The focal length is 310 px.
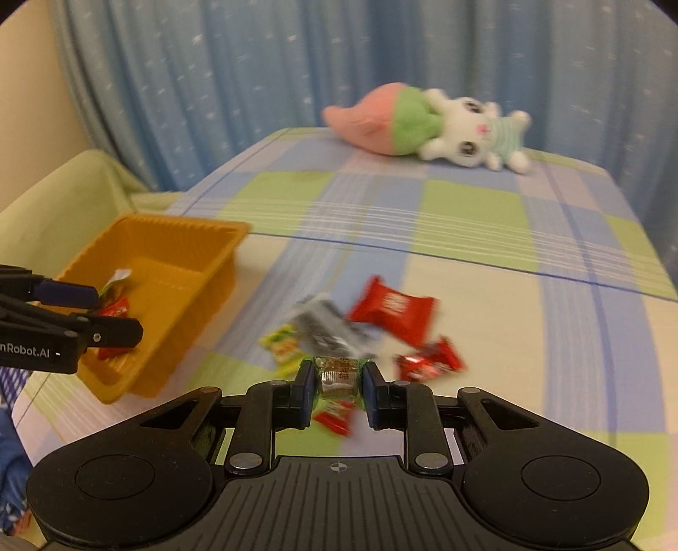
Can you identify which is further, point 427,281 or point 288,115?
point 288,115

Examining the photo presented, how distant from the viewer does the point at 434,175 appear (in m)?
0.457

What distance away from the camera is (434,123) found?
442 mm

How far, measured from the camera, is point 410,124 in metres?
0.441

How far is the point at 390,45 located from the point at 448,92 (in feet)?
0.681

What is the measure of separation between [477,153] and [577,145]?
1.089 feet

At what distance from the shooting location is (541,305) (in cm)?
26.6

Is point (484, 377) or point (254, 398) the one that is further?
point (484, 377)

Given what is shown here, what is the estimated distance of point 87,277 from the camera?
1.123 feet

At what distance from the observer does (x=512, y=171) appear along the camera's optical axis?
45.2cm

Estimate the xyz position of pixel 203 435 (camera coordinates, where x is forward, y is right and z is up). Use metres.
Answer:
(0.069, -0.034, -0.036)

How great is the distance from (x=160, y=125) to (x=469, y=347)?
47.73 inches

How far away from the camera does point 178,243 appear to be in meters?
0.351

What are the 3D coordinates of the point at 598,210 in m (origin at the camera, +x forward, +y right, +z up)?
(0.359, 0.410, 0.130)

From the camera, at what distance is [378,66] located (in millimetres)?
620

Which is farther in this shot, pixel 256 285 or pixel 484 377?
pixel 256 285

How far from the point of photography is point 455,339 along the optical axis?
0.846 feet

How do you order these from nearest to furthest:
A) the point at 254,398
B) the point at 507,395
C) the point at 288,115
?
1. the point at 254,398
2. the point at 507,395
3. the point at 288,115

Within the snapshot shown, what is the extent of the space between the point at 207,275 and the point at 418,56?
2.358 ft

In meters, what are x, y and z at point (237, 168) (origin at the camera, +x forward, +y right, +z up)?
(0.577, -0.202, 0.249)

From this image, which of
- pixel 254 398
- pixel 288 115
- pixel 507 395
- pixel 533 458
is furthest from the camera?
pixel 288 115

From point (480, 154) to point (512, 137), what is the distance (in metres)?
0.074

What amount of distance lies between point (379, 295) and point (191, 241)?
0.741 ft
